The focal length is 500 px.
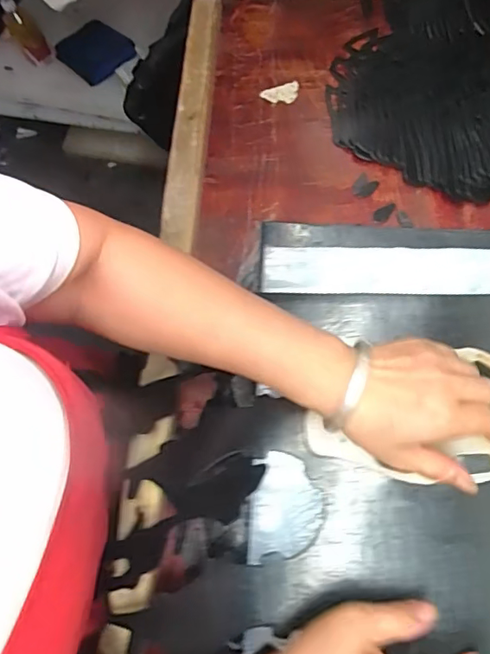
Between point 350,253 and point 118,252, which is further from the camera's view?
point 350,253

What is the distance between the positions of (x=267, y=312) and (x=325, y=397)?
2.76 inches

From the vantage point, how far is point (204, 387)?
1.613 feet

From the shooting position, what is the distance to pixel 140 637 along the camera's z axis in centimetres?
41.0

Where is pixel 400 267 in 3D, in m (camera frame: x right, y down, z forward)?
(0.142, -0.054, 0.435)

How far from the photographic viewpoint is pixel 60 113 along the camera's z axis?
4.299ft

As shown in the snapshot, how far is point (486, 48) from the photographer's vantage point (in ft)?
1.57

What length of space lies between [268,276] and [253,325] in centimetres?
11.5

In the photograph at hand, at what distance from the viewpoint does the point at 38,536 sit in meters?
0.28

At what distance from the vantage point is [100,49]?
1236mm

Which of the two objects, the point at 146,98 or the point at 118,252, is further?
the point at 146,98

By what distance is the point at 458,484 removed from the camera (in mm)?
342

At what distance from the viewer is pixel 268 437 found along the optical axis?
0.42 m

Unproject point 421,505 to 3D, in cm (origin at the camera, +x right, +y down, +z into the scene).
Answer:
(13.8, 13.5, 39.2)

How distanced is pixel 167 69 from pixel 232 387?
0.65 meters

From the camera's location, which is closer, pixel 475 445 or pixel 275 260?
pixel 475 445

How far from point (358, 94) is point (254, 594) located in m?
0.48

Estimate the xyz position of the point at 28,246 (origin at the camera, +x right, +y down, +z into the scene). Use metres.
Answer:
(-0.122, -0.049, 0.304)

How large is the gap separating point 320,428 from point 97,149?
4.203ft

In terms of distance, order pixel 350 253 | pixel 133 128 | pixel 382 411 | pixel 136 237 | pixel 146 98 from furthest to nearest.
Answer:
pixel 133 128 → pixel 146 98 → pixel 350 253 → pixel 136 237 → pixel 382 411

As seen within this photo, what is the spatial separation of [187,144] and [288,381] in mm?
307

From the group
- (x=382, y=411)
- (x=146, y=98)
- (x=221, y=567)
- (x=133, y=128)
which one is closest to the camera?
(x=382, y=411)

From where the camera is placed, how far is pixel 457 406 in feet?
1.06
